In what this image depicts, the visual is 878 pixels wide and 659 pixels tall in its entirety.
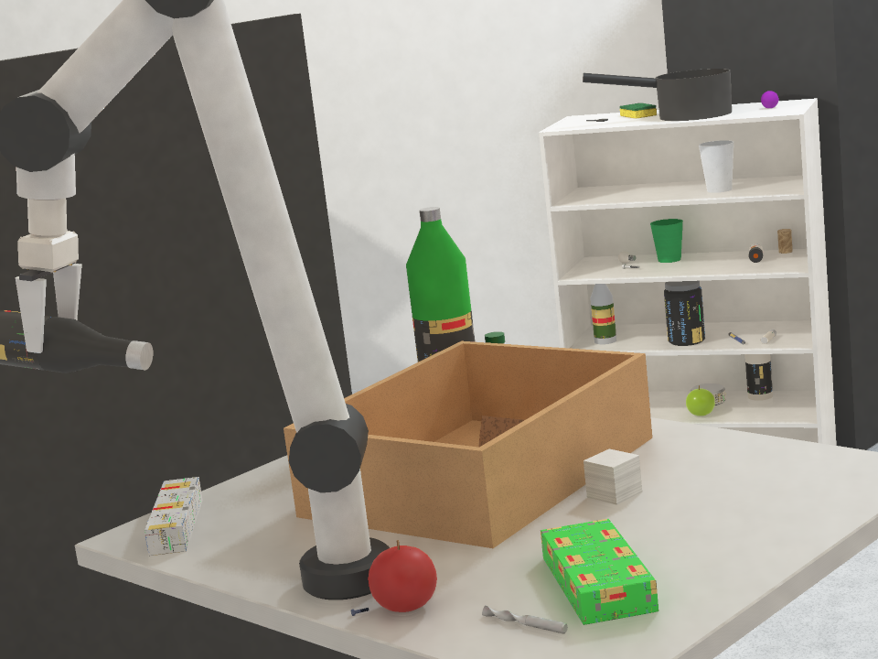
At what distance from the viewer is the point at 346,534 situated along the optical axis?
1718 millimetres

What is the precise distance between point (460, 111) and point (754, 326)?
1.25 meters

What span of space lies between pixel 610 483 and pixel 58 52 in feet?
3.22

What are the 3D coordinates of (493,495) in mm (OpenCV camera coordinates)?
(63, 192, 1803)

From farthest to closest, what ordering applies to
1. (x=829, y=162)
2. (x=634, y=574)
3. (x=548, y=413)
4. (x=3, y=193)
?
(x=829, y=162)
(x=3, y=193)
(x=548, y=413)
(x=634, y=574)

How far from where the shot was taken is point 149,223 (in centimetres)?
231.8

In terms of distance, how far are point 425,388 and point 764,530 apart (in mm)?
583

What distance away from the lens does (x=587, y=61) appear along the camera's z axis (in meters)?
4.42

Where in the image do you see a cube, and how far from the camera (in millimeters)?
(613, 476), 1889 millimeters

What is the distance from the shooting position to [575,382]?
215.5 centimetres

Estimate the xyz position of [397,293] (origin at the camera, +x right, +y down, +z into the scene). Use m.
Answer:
(-0.129, -0.112, 4.824)

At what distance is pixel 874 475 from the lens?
6.209 feet

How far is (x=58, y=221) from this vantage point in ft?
5.44

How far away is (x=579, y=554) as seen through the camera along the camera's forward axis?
167.4 centimetres

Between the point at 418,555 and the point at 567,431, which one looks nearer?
the point at 418,555

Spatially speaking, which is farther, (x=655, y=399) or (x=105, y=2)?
(x=105, y=2)

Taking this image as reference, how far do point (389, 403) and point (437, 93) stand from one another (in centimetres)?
261.5

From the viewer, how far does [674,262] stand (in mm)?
3752
